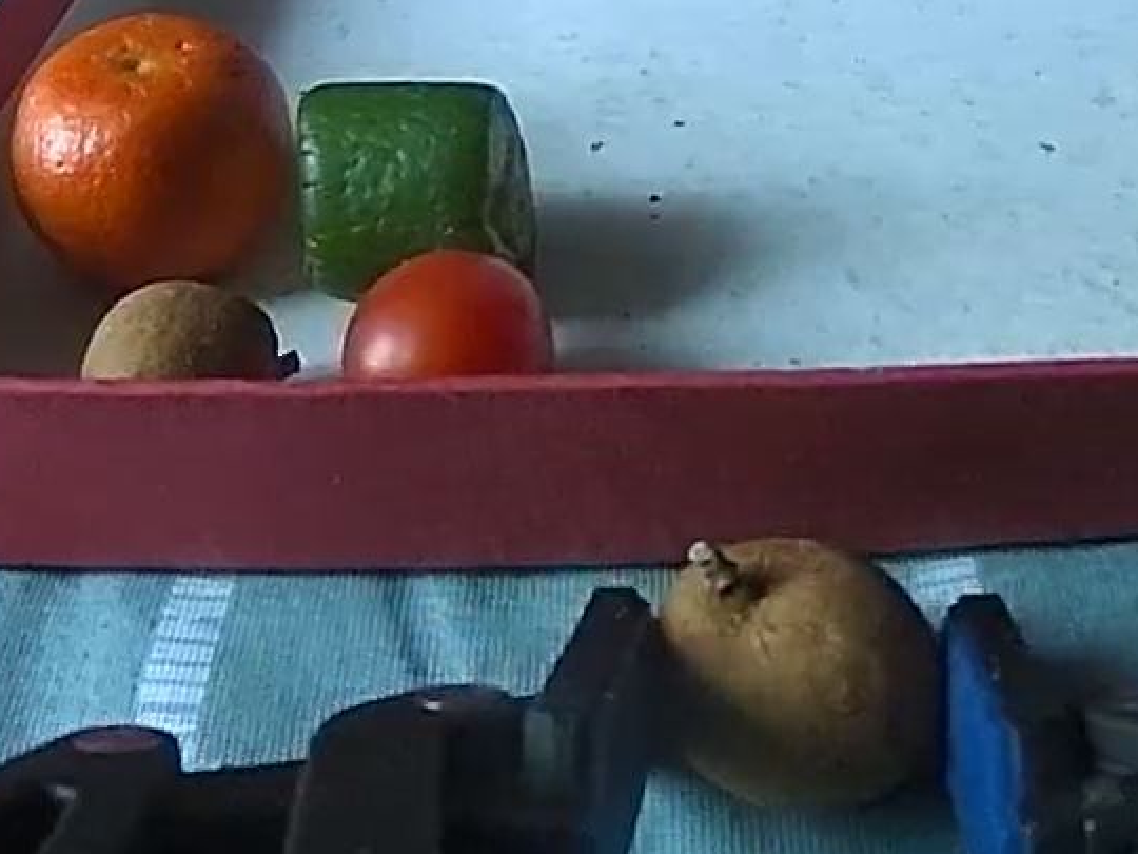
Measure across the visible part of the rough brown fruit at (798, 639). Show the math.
Physical span ≈ 2.6 cm
Edges: (798, 540), (798, 810)
Span in pixels = 810 - 540 = 270 px
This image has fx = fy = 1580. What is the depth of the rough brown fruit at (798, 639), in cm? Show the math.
Distance = focal length · physical span / span in pixels = 1580 · 2.6 / 270 = 15.2 cm
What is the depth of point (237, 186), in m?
0.218
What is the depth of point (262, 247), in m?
0.232
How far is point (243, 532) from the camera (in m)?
0.176
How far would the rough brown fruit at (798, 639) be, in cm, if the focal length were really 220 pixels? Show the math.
Distance = focal length · physical span / span in pixels = 220 · 2.6 / 270 = 2.1 cm
